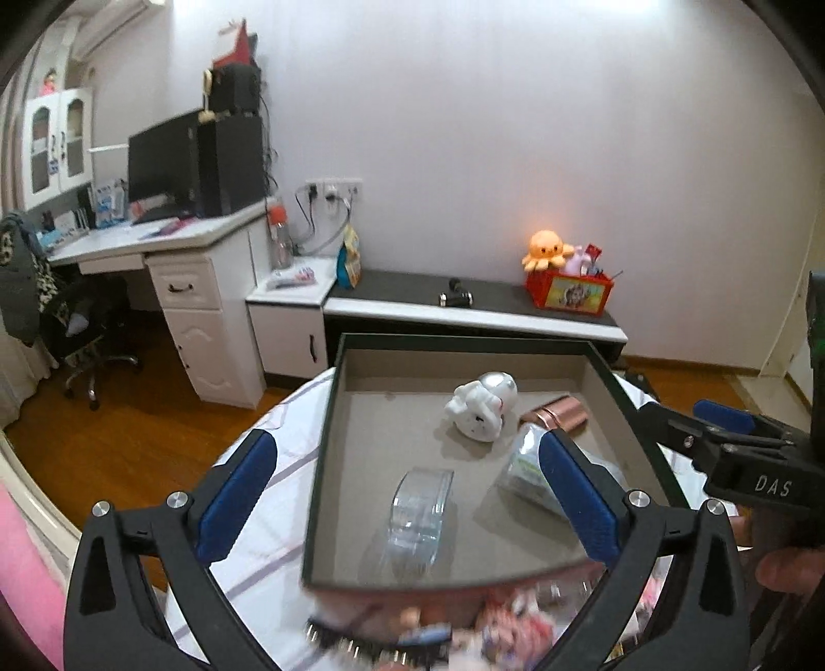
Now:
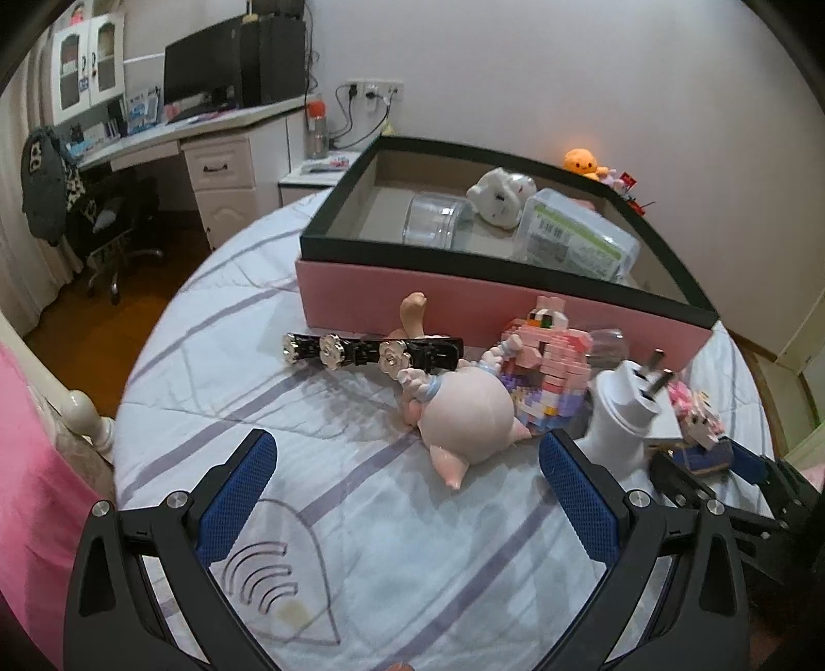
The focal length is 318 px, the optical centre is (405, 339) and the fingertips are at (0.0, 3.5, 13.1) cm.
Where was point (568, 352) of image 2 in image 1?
[534, 641]
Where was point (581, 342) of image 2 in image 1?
[547, 631]
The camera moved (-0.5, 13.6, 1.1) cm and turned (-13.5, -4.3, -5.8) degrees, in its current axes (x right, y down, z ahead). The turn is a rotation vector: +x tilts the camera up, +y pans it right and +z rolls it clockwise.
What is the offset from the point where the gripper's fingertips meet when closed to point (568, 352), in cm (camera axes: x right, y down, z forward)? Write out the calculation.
Same point in image 1: (534, 641)
Lens distortion: too large to triangulate
Depth by eye ≈ 12.0 cm
Right of the camera ≈ 6.8 cm
Down from the camera ≈ 0.5 cm
From the fingertips = (right, down, depth) − fingertips = (6.8, 0.5, 12.0) − (0.0, 3.5, 13.1) = (6.8, -3.0, -1.1) cm
Is that point where the fingertips would close? no
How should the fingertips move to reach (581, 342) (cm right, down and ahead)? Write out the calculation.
Same point in image 1: (547, 631)
Lens distortion: too large to triangulate
Depth by eye ≈ 12.1 cm
Right of the camera ≈ 7.6 cm
Down from the camera ≈ 0.1 cm
From the fingertips = (right, down, depth) − fingertips = (7.6, 0.1, 12.1) − (0.0, 3.5, 13.1) = (7.6, -3.4, -1.0) cm
Is that point where the fingertips would close? no
